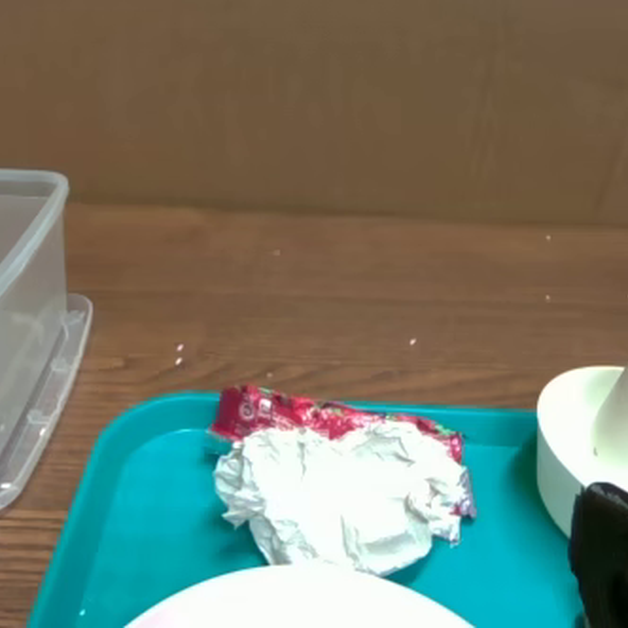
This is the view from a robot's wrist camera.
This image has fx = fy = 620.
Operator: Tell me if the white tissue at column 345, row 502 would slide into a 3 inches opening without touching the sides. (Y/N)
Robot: Y
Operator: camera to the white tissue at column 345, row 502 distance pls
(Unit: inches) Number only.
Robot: 10.0
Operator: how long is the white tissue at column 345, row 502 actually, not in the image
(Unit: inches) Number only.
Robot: 4.0
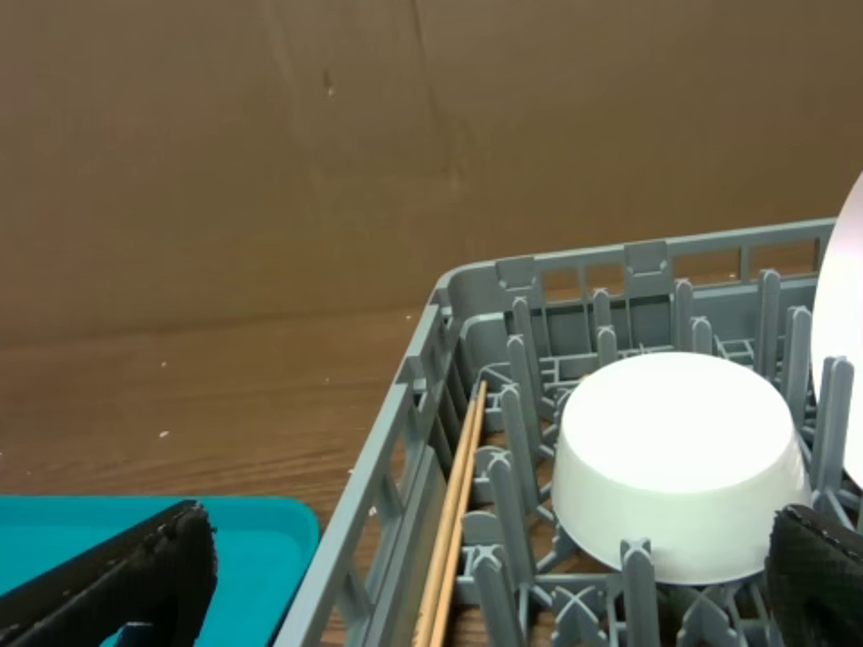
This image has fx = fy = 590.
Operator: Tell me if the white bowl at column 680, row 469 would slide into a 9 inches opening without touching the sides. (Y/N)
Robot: Y
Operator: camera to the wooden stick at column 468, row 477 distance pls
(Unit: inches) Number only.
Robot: 13.9
